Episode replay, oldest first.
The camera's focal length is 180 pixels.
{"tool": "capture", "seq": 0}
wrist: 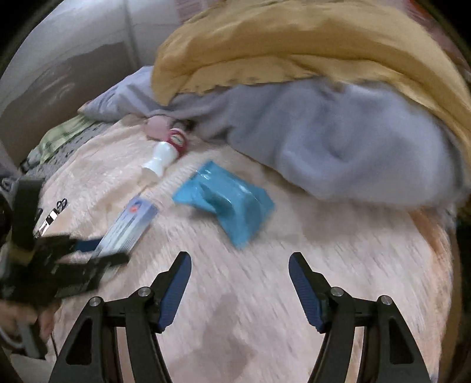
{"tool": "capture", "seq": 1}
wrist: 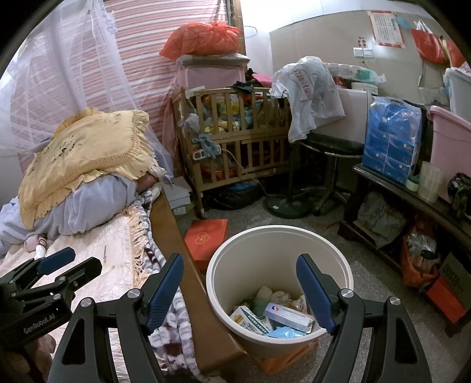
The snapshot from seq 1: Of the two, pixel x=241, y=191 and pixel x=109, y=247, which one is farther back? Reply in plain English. Pixel x=241, y=191 is the farther one.
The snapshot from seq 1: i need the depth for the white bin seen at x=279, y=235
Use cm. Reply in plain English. 40.5 cm.
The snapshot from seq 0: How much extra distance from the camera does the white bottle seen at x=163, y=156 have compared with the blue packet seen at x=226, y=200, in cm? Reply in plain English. Roughly 9.2 cm farther from the camera.
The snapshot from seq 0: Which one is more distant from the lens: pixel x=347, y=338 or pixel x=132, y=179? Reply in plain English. Pixel x=132, y=179 is more distant.
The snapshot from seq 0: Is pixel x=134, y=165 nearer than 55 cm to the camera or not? Yes.
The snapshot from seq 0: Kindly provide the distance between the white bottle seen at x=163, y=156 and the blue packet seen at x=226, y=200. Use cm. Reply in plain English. The distance is about 17.1 cm.
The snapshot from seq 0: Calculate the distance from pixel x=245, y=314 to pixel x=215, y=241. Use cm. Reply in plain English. My estimate is 9.4 cm.
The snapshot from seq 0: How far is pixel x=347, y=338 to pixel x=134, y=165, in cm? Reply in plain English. Roughly 41.6 cm.
